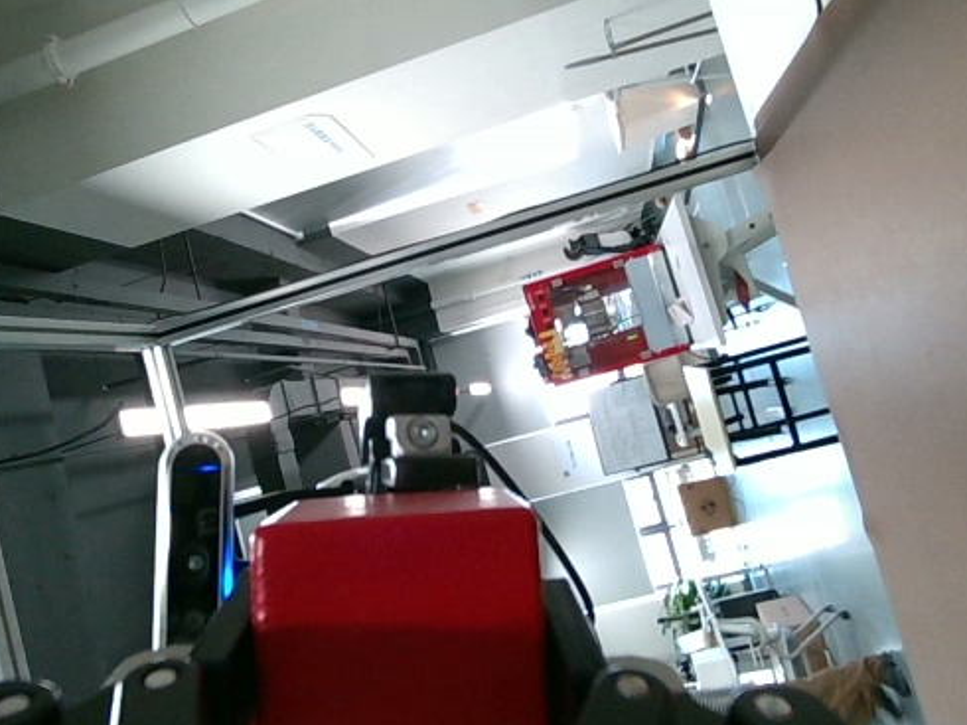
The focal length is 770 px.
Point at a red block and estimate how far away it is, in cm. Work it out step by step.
Location: (395, 599)
Endpoints: (258, 657), (544, 644)
Size in pixels = √((544 − 258)² + (657 − 644)²) = 286 px
Actual size ≈ 5.0 cm
Distance = focal length × actual size ÷ size in pixels = 770 × 5.0 ÷ 286 = 13.5 cm
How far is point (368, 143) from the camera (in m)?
3.446
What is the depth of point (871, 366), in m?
1.041
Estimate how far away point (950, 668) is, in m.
1.069
